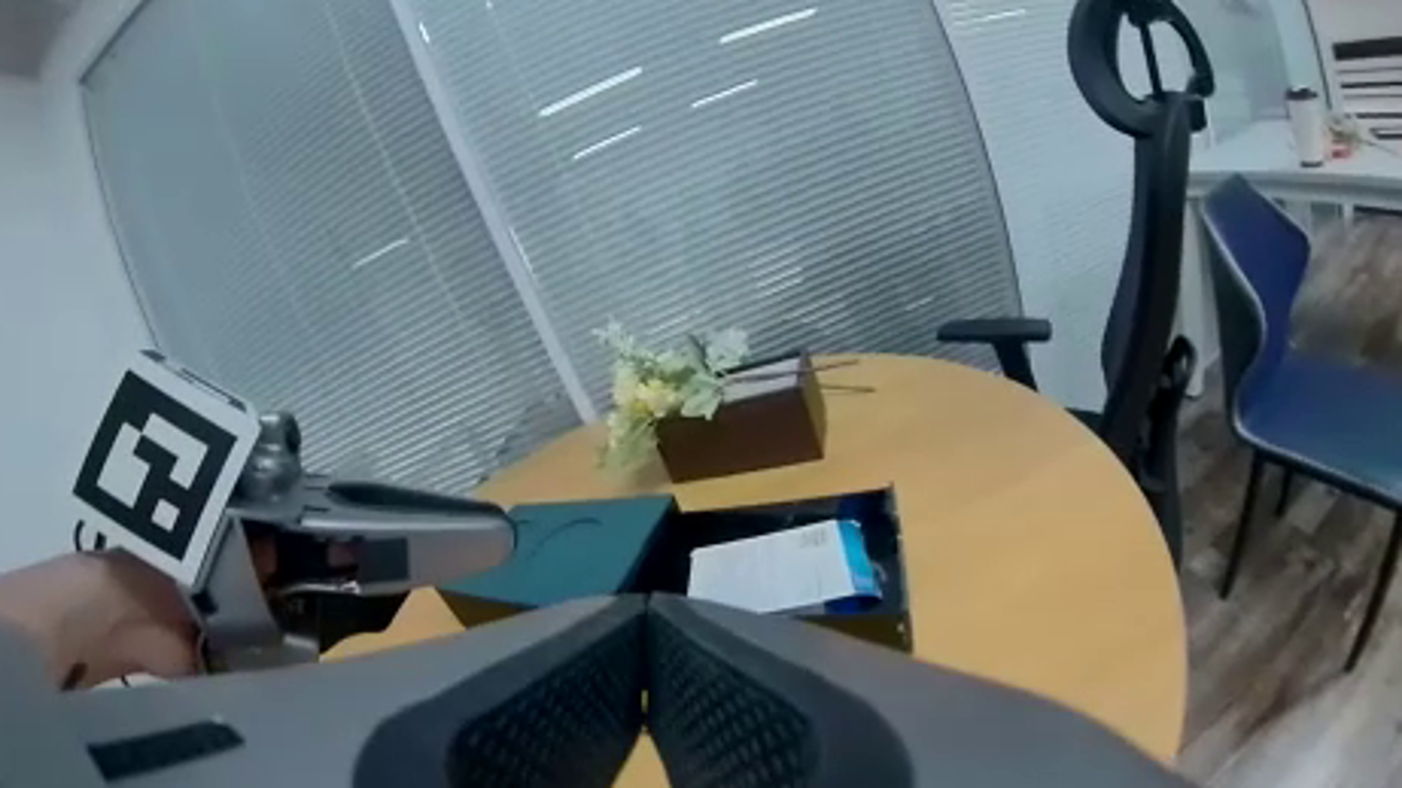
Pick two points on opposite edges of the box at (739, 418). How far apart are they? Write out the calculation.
Actual size ≈ 19.8 cm
Edges: (658, 432), (823, 404)
Size in the image = sqrt((823 - 658)^2 + (432 - 404)^2) = 167 px
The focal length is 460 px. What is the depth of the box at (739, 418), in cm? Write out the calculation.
Depth = focal length * actual size / size in the image = 460 * 19.8 / 167 = 54.5 cm
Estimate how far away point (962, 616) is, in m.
0.252
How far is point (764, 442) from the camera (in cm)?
51.7
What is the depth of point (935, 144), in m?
0.853
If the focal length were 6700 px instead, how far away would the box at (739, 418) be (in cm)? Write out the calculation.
Depth = focal length * actual size / size in the image = 6700 * 19.8 / 167 = 794.4 cm
